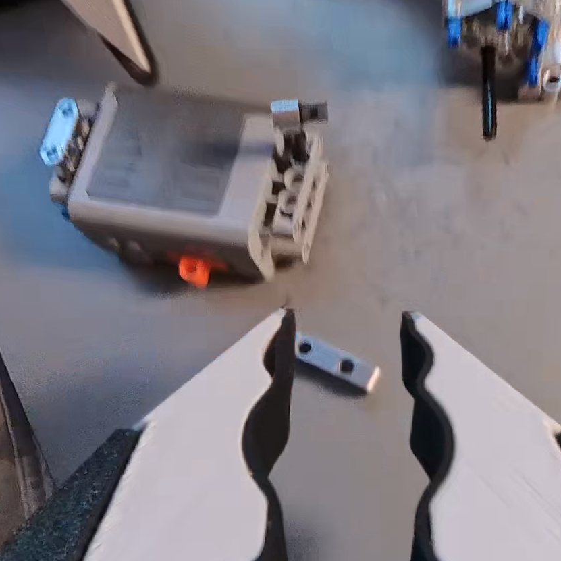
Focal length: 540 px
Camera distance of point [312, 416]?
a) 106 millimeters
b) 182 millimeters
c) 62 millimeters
b
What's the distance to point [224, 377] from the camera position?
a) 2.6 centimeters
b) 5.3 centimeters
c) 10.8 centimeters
c
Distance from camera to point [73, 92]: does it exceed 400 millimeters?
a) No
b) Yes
a
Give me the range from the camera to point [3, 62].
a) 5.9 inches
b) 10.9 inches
b
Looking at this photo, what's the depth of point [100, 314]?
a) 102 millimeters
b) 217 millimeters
b
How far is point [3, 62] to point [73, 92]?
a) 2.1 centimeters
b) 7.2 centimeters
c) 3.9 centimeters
c
